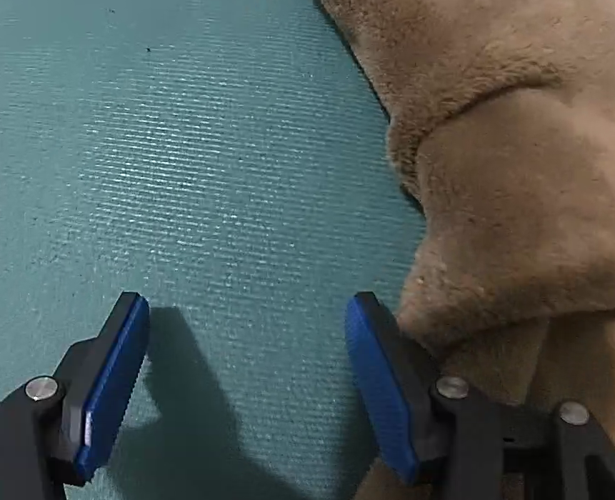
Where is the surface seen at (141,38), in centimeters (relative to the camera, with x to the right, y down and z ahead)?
(-6.5, -8.4, 15.0)

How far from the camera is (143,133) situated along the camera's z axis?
5.48 inches

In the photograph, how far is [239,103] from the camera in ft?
0.482

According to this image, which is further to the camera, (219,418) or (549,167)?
(219,418)

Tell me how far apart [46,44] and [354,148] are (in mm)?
135

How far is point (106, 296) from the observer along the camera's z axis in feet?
0.406

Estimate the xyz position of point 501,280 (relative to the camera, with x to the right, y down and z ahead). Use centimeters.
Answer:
(4.4, 0.8, 9.3)

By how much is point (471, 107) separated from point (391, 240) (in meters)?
0.051

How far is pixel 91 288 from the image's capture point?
12.4cm

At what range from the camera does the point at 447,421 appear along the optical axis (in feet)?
0.248

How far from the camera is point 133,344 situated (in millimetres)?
101

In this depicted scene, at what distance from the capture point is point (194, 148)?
14.0cm

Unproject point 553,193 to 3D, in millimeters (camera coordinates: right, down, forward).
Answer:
(59, -11, 92)

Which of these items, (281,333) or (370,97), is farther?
(370,97)

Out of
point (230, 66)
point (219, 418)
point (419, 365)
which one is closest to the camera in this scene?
point (419, 365)

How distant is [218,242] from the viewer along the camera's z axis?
13.3 cm

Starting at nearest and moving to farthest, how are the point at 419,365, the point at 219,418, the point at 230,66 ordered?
the point at 419,365
the point at 219,418
the point at 230,66

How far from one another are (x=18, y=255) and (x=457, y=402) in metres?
0.134

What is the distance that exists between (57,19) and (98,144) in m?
0.074

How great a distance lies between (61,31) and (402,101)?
14.4cm

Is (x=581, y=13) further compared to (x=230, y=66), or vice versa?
(x=230, y=66)

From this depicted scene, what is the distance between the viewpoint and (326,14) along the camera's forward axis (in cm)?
16.3
